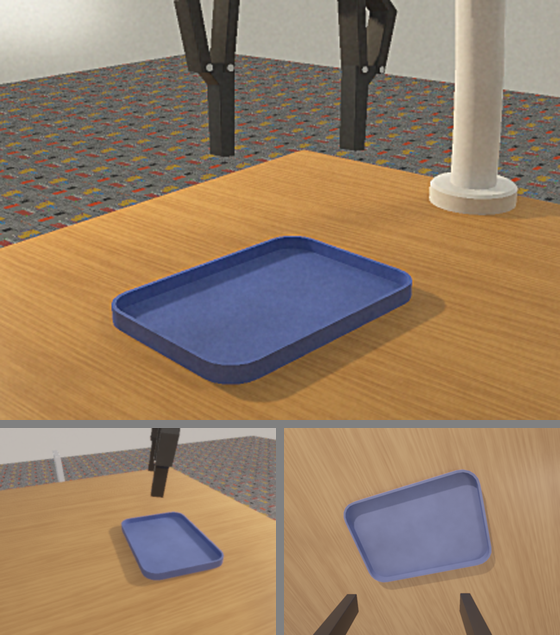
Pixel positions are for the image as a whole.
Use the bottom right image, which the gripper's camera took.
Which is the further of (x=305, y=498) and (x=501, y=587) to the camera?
(x=501, y=587)

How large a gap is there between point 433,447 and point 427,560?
173 mm

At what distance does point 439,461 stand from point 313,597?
0.36 m

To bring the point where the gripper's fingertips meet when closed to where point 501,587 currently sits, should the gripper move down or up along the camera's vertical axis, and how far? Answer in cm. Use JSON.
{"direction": "down", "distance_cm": 2.9}

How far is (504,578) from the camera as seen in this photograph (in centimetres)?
28.0

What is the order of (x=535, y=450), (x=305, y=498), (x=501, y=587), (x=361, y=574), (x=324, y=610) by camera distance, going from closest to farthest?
(x=535, y=450) → (x=305, y=498) → (x=501, y=587) → (x=361, y=574) → (x=324, y=610)

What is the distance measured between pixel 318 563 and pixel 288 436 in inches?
8.21

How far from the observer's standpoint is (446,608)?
1.040 feet

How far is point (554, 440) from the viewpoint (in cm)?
20.3

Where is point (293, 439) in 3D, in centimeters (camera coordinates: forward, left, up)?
(23.5, 18.4, 13.1)

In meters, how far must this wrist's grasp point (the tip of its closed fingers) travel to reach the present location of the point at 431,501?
0.14

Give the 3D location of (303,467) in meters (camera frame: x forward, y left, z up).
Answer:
(0.248, 0.178, 0.096)

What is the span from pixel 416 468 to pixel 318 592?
0.31 meters

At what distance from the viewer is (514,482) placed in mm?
225

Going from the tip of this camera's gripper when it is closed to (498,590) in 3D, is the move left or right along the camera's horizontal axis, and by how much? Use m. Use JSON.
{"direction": "right", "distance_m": 0.147}

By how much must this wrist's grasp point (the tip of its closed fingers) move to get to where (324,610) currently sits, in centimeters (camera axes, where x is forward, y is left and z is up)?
(19.9, 19.6, -10.2)

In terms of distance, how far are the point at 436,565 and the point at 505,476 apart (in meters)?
0.17

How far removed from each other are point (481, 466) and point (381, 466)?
13.9cm

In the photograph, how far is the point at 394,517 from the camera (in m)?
0.26

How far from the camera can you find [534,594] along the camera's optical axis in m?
0.28

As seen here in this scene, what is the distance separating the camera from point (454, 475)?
0.23 meters

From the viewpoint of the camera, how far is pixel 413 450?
0.734ft

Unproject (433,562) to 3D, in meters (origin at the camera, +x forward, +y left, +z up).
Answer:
(0.280, -0.020, -0.052)

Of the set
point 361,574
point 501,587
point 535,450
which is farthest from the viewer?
point 361,574

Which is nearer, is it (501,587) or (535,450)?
(535,450)

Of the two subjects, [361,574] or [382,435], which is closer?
[382,435]

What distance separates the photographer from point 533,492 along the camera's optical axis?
0.23 meters
